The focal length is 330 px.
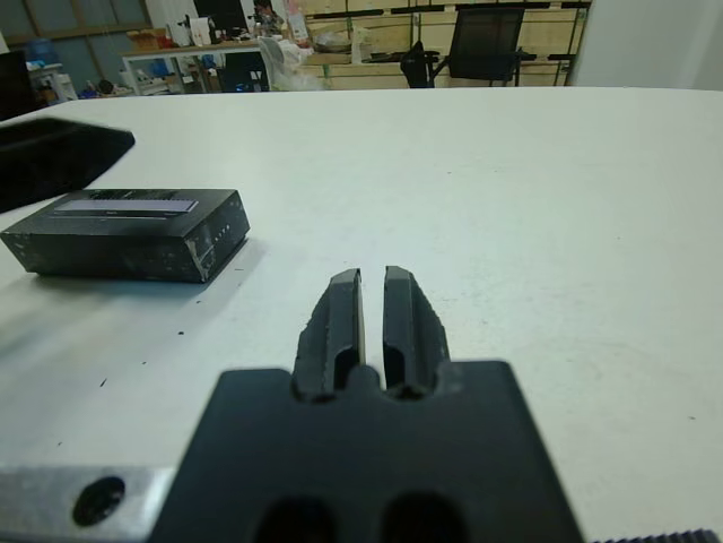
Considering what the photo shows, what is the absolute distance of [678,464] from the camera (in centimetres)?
9.4

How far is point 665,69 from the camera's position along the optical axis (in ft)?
5.725

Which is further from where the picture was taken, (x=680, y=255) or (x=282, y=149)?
(x=282, y=149)

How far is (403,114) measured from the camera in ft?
1.461

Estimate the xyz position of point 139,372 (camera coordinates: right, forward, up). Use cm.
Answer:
(-9.0, 12.9, -3.2)

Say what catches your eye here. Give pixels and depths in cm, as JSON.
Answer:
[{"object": "box", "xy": [113, 250], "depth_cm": 16.7}]

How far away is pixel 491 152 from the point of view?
0.312m

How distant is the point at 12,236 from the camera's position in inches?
6.72

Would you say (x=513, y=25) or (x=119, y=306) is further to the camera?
(x=513, y=25)

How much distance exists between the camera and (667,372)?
0.389 ft

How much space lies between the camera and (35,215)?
184 mm

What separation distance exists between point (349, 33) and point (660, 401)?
335.7 centimetres

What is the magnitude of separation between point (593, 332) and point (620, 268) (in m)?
0.054

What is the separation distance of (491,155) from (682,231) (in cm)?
16.2

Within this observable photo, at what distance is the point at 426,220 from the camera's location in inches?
8.49

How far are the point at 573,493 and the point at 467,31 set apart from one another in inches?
106.46

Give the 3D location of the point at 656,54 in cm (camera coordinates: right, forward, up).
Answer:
(154.7, 176.1, 128.3)

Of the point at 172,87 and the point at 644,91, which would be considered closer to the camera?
the point at 644,91
